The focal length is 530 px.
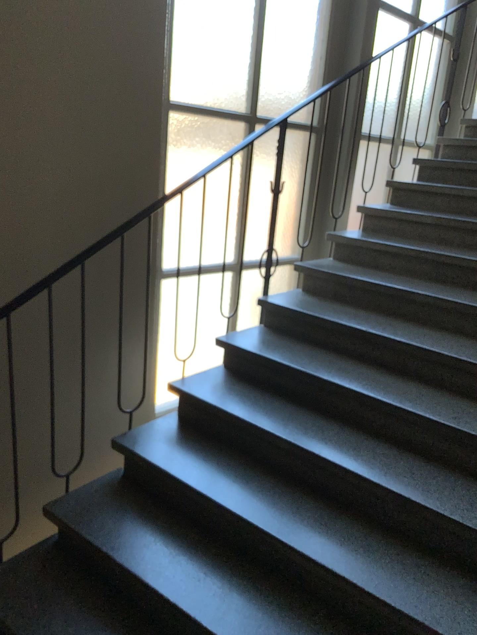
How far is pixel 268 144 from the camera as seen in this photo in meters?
3.29

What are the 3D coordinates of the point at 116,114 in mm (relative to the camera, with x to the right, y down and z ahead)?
(-510, -830, 2256)

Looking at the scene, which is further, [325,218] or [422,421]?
[325,218]

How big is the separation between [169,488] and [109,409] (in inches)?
25.9

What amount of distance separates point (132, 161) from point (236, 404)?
1.17 m

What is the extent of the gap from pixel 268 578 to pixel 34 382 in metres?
1.19

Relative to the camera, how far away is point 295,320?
107 inches

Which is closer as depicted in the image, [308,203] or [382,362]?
[382,362]

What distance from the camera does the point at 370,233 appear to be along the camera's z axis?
3.40 m

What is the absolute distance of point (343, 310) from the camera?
2.76m

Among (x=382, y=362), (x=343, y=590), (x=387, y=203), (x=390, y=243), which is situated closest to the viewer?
(x=343, y=590)

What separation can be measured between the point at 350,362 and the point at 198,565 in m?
1.14

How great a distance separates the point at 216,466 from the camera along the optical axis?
2102 millimetres

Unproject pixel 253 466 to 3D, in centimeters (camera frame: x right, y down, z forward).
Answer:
(6, 62, 212)

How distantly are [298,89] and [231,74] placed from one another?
554 millimetres

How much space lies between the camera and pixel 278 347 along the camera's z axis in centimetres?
265

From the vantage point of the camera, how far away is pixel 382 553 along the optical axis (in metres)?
1.70

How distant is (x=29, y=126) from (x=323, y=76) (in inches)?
83.8

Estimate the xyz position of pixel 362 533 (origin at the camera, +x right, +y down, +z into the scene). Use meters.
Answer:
(0.42, 0.75, 1.79)

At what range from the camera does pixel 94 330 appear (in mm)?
2439

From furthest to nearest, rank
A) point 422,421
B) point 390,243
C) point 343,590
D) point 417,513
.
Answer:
point 390,243, point 422,421, point 417,513, point 343,590

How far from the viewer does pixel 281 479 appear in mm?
2053

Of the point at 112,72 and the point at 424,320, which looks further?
the point at 424,320
